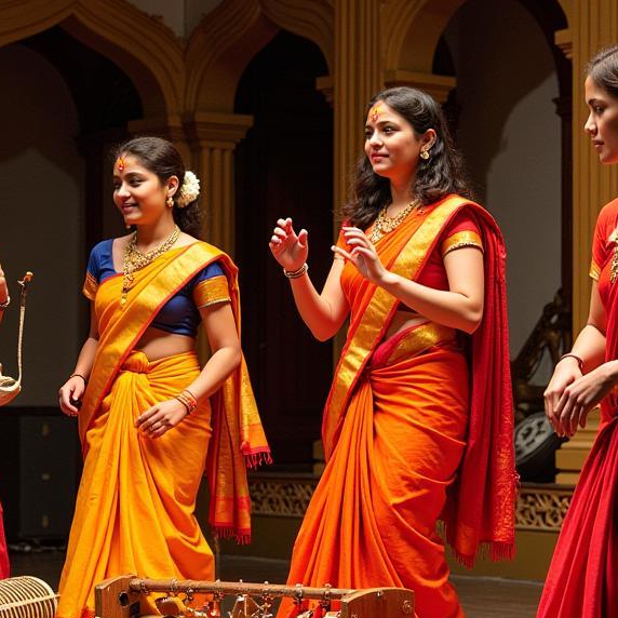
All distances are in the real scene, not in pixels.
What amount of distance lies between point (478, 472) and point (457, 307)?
489mm

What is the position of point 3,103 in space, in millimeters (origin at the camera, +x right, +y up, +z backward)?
(-1898, 1280, -12498)

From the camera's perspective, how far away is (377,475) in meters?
5.40

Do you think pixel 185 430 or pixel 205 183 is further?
pixel 205 183

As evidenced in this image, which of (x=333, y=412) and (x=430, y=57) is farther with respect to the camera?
(x=430, y=57)

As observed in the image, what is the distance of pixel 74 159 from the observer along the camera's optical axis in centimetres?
1272

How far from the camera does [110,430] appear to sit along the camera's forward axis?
5844 millimetres

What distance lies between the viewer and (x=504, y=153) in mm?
11452

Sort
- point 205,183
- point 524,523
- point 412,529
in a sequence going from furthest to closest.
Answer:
point 205,183, point 524,523, point 412,529

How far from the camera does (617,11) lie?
29.0 ft

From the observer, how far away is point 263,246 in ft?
39.3

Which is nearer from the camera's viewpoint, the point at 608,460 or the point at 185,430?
the point at 608,460

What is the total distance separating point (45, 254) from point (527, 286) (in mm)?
3152

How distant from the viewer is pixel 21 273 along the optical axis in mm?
12360

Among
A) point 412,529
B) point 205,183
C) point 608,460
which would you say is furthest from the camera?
point 205,183

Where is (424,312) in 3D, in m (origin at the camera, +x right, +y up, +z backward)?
(0.30, -0.01, -5.31)

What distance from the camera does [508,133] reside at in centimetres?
1144

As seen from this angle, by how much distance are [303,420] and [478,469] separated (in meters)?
6.40

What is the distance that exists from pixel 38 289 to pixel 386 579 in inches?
296

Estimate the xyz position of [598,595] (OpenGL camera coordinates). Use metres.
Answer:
(0.56, -0.56, -3.92)

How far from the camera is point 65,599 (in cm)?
576

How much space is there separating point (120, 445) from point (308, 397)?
20.3ft

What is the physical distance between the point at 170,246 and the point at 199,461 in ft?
2.11
